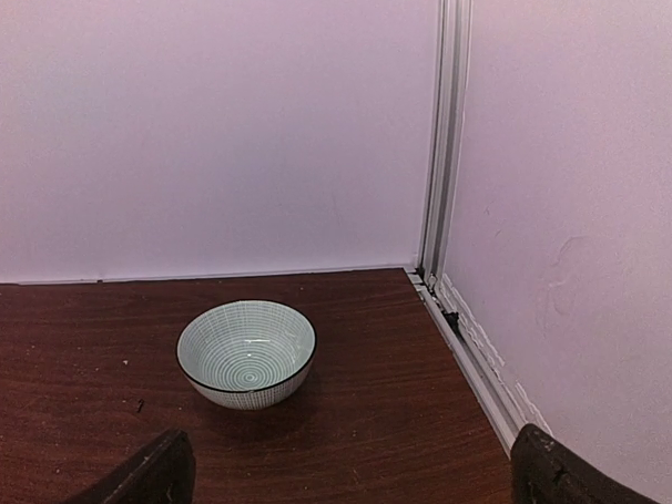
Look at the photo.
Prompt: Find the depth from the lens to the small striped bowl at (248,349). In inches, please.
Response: Around 12.4 in.

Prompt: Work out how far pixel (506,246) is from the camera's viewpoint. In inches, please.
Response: Around 14.4 in.

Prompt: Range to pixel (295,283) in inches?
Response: Around 18.6 in.

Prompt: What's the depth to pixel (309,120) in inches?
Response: Around 17.3 in.

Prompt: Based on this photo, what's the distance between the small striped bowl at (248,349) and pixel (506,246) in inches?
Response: Around 10.8 in.

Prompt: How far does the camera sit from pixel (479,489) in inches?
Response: Around 8.6 in.

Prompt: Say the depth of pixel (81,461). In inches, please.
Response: Around 8.6 in.

